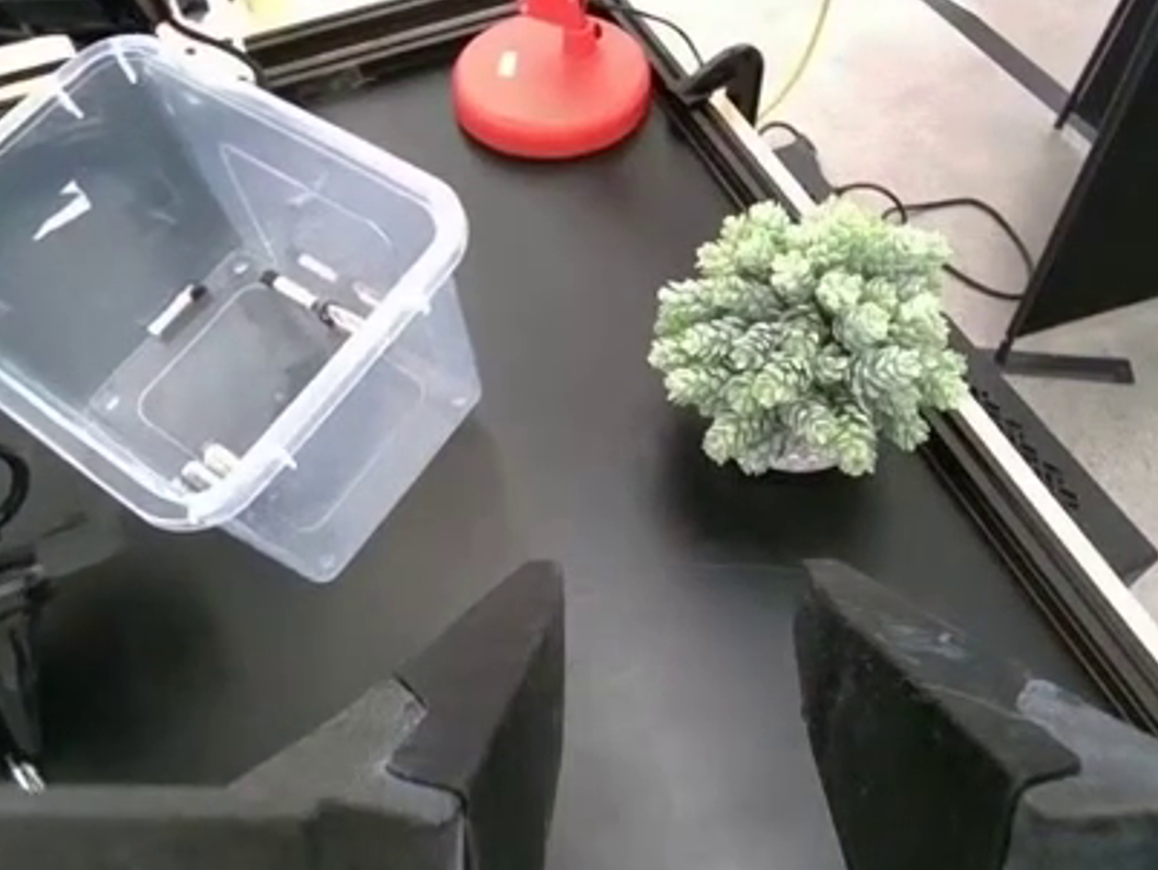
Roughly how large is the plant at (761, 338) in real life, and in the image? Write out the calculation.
Real size ≈ 13.8 cm
Endpoints: (655, 338), (946, 338)
Size in the image = 946 - 655 = 291 px
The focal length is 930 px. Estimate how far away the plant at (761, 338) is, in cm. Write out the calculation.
Depth = focal length · real size / size in the image = 930 · 13.8 / 291 = 44.1 cm
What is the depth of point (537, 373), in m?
0.575
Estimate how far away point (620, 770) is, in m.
0.441
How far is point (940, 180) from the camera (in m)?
1.935
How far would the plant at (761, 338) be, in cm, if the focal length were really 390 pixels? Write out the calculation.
Depth = focal length · real size / size in the image = 390 · 13.8 / 291 = 18.5 cm
